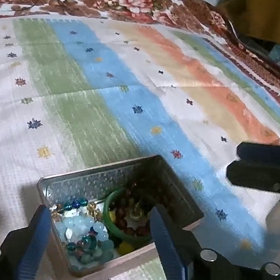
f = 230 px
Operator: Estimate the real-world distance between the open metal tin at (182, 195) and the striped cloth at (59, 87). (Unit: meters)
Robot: My estimate is 0.296 m.
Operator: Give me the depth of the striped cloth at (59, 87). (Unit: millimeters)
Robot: The camera is 398 mm from the striped cloth at (59, 87).
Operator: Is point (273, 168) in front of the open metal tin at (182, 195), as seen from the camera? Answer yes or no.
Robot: yes
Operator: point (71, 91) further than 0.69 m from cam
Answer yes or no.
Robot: no
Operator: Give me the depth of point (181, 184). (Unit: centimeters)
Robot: Estimated at 24.3 cm.
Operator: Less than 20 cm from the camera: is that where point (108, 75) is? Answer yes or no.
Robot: no
